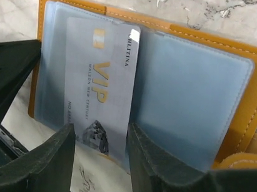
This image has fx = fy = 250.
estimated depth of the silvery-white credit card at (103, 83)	15.3 cm.
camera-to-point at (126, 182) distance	18.2 cm.
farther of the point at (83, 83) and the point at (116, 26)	The point at (83, 83).
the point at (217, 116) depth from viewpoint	12.5 cm.
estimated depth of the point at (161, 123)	14.2 cm.
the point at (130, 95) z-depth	14.5 cm.
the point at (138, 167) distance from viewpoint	9.3 cm.
